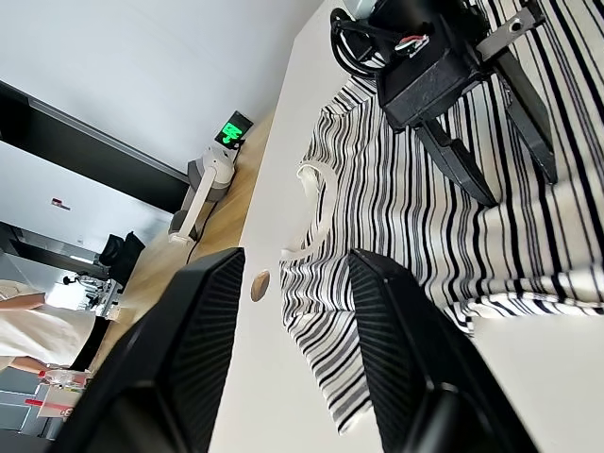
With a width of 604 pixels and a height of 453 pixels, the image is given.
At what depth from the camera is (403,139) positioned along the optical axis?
288mm

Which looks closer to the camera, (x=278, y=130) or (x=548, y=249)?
(x=548, y=249)

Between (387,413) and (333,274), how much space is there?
21.6cm

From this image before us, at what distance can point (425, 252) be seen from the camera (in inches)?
8.35

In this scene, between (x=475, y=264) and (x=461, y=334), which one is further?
(x=475, y=264)

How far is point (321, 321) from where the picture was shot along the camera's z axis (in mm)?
268

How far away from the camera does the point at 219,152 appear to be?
76.3 centimetres

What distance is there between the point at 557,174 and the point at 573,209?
0.026 m

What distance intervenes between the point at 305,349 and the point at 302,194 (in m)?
0.225

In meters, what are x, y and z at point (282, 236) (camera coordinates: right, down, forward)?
(-0.031, -0.009, 0.411)

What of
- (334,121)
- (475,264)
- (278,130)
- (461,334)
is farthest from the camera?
(278,130)

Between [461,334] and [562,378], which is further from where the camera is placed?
[562,378]

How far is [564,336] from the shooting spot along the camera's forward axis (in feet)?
0.441

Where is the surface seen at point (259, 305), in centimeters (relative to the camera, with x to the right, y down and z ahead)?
(-6.0, 8.4, 38.2)

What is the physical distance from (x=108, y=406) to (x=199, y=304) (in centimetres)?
2.4

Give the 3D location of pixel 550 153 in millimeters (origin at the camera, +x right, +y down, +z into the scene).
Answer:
(138, -50, 159)

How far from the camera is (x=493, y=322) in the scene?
161mm

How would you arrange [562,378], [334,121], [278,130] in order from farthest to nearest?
[278,130], [334,121], [562,378]

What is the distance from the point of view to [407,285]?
70mm

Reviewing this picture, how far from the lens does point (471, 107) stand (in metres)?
0.238

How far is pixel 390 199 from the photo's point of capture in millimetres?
265

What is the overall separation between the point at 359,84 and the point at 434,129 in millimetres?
264

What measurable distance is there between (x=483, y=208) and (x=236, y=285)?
180 mm
